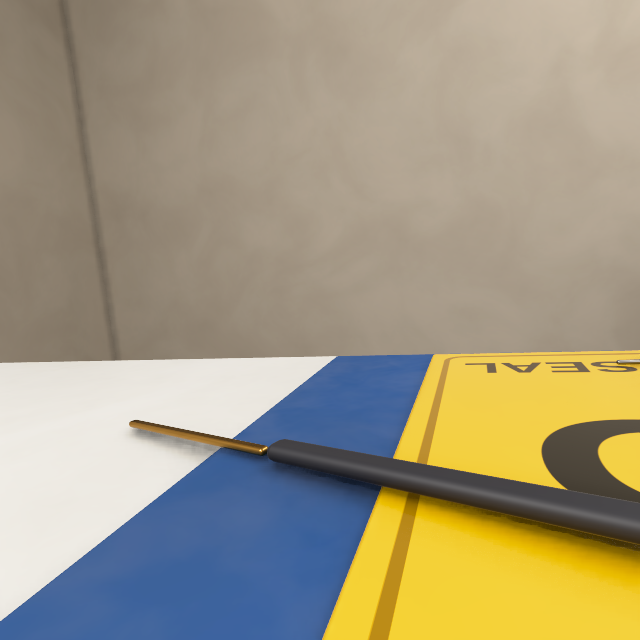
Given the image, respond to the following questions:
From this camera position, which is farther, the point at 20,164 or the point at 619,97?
the point at 20,164

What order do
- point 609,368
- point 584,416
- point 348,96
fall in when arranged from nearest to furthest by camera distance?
1. point 584,416
2. point 609,368
3. point 348,96

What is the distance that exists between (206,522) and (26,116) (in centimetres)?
245.2

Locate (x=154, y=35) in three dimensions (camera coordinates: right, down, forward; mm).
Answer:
(-761, -1309, 2113)

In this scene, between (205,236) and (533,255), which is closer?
(533,255)

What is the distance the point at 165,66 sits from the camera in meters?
2.118

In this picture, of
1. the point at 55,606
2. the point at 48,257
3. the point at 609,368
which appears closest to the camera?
the point at 55,606

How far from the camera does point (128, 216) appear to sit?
2.304 metres

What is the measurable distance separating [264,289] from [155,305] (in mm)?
618

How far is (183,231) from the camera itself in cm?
221.7

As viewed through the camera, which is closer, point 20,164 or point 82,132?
point 20,164

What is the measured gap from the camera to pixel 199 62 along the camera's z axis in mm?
2062

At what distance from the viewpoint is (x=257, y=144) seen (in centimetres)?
203.3

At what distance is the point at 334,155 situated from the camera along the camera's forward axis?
193.2 cm

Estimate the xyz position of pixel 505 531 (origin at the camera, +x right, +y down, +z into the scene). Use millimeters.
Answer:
(55, 63, 136)

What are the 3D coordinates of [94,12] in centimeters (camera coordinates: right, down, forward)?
(-107.8, -146.9, 219.4)

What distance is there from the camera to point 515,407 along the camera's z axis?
0.781 feet

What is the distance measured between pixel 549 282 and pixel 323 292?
0.905 m

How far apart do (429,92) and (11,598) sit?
1.972 meters

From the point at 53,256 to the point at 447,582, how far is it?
2405 millimetres

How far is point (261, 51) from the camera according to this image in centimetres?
196.5

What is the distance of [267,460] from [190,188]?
2.158 meters

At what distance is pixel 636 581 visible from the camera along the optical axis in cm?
11.2
